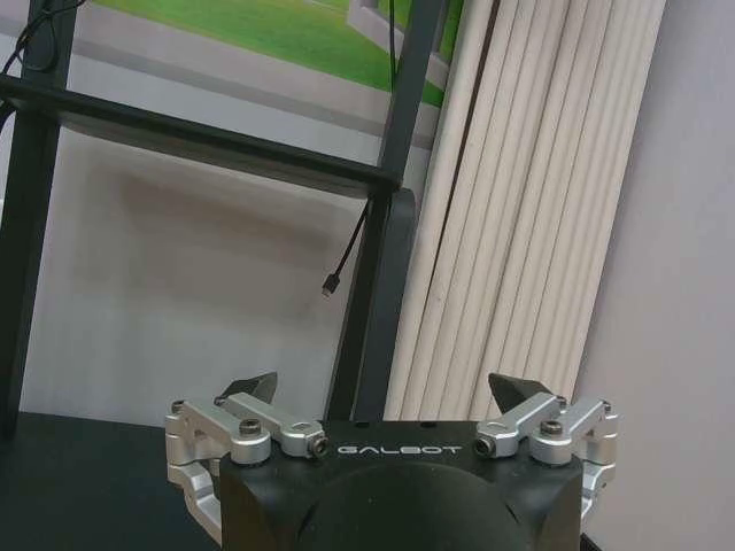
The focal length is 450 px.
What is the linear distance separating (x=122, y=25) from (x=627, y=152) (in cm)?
90.5

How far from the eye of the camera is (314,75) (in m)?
0.812

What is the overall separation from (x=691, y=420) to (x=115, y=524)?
82.0 centimetres

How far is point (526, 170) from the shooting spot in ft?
2.573

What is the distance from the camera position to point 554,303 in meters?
0.827

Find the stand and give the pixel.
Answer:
[380,229]

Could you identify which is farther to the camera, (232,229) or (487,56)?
(232,229)

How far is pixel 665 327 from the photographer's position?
2.413 ft

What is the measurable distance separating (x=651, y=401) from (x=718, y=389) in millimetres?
108

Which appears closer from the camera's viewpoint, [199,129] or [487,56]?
[199,129]

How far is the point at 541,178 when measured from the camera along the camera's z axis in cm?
78.8

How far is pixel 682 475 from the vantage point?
2.200ft

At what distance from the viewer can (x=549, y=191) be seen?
0.793 metres

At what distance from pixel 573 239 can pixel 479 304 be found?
21.6cm

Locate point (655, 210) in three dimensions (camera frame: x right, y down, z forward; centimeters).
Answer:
(51.6, -12.3, 78.7)

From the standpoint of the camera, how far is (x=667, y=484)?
68.9 centimetres

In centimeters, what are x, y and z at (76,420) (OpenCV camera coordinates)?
(-49.0, 24.1, 76.4)

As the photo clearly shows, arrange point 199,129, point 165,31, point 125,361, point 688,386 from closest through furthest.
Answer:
1. point 199,129
2. point 688,386
3. point 165,31
4. point 125,361
